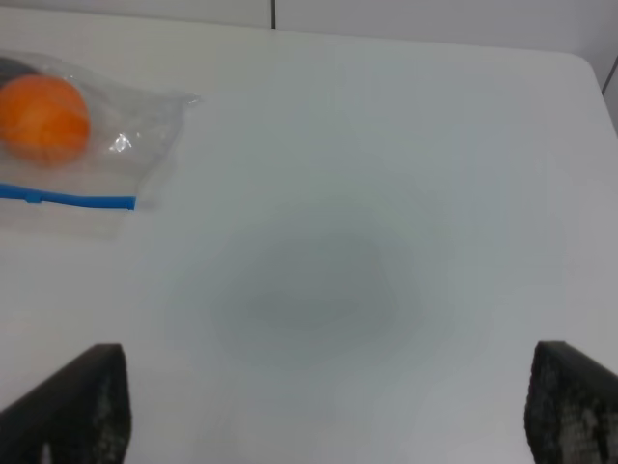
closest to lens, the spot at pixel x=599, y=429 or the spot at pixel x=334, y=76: The spot at pixel x=599, y=429.
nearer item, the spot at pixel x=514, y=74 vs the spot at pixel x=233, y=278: The spot at pixel x=233, y=278.
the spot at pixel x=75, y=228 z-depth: 479 mm.
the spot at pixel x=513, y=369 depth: 417 mm.
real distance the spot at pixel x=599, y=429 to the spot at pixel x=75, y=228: 447 mm.
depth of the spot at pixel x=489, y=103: 615 mm.
